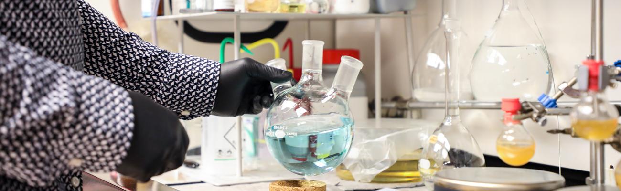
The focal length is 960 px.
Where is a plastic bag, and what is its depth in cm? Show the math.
Position in the image: (384, 145)
Opposite edges: (345, 165), (432, 122)
Span in the image = sqrt((432 - 345)^2 + (165 - 122)^2) = 97 px
Physical span ≈ 17.3 cm
Depth = focal length * physical span / span in the image = 960 * 17.3 / 97 = 171.2 cm
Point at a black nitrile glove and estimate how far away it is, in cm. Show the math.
Position in the image: (153, 141)
Opposite edges: (148, 180), (156, 103)
Span in the image = sqrt((156 - 148)^2 + (180 - 103)^2) = 77 px
Physical span ≈ 10.1 cm
Depth = focal length * physical span / span in the image = 960 * 10.1 / 77 = 125.9 cm
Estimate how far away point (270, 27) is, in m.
2.261
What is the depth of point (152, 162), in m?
1.242
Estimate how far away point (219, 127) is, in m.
1.879
